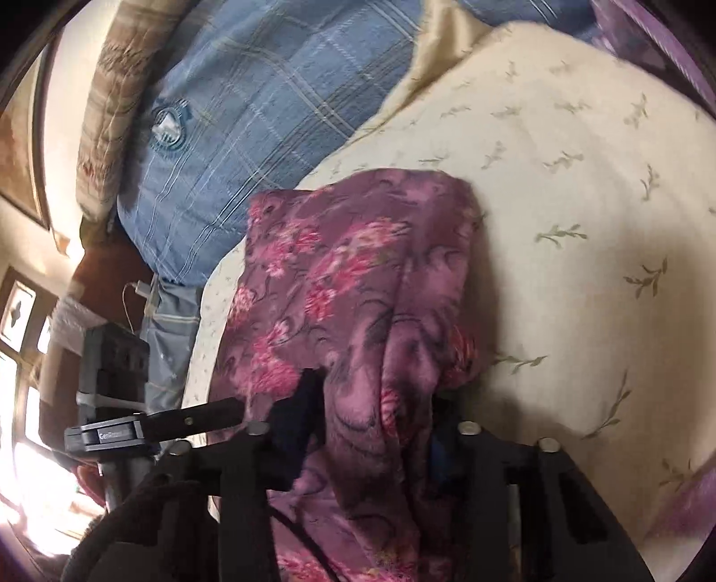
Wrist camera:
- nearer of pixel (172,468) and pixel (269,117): pixel (172,468)
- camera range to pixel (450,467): 6.4 centimeters
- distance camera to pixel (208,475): 5.8 centimeters
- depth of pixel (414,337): 9.7 centimeters
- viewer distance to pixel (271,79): 27.2 centimeters
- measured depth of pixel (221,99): 30.7 centimeters
